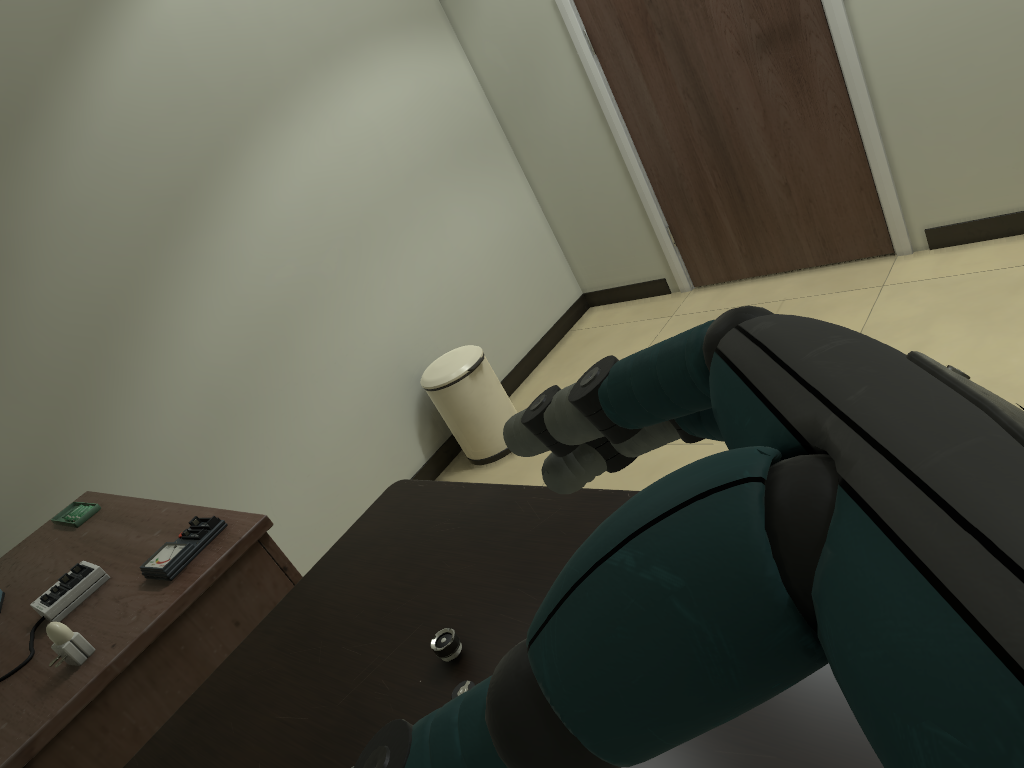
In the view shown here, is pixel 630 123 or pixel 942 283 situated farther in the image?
pixel 630 123

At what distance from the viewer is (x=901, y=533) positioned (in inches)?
2.48

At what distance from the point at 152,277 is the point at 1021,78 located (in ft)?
8.158

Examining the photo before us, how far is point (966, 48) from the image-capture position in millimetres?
2093

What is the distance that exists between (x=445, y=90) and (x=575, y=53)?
20.98 inches

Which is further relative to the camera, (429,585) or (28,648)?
(28,648)

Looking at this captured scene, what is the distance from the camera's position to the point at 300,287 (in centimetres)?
243.8

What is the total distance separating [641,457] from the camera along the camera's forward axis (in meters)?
2.262

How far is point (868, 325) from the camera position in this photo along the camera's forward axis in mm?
2277

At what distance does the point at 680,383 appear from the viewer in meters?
0.128

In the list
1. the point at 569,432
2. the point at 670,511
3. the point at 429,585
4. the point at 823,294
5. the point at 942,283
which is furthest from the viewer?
the point at 823,294

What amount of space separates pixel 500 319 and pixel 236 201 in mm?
1157

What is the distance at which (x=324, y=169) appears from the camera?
2.529 meters

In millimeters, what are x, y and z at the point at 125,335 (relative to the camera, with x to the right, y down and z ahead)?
(-1062, -133, 2050)

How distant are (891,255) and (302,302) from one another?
6.568 ft

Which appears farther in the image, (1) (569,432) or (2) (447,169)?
(2) (447,169)

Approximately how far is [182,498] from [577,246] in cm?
195.1

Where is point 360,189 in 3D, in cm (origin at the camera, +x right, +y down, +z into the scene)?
(-53.3, -68.5, 262.8)

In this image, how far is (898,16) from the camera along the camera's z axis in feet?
7.006

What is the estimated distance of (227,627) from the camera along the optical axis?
1.106 metres

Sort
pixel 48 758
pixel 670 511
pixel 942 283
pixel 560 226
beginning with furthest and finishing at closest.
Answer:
pixel 560 226 → pixel 942 283 → pixel 48 758 → pixel 670 511

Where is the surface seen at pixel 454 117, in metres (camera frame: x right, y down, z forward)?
(-0.228, -1.059, 2.965)

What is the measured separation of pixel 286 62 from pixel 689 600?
2.717 meters
